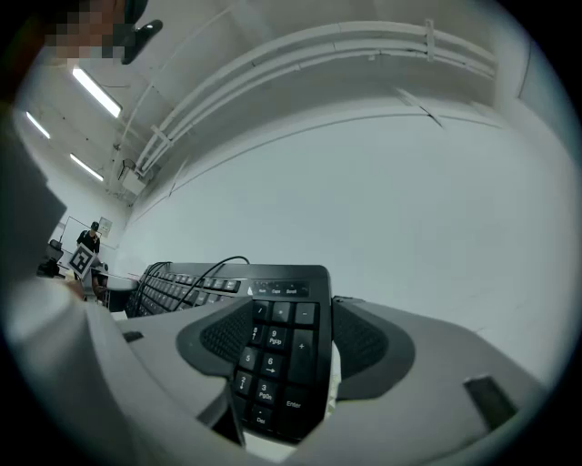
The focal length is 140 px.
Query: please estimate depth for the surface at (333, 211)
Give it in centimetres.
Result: About 49.8 cm.
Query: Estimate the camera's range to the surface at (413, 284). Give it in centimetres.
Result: 30.9 cm.
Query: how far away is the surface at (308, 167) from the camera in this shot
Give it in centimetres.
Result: It's roughly 64.2 cm from the lens.
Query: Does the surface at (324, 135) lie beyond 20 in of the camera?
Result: Yes.
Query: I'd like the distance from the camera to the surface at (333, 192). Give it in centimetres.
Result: Roughly 53.2 cm.
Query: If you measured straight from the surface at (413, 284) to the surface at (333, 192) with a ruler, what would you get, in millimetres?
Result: approx 426 mm
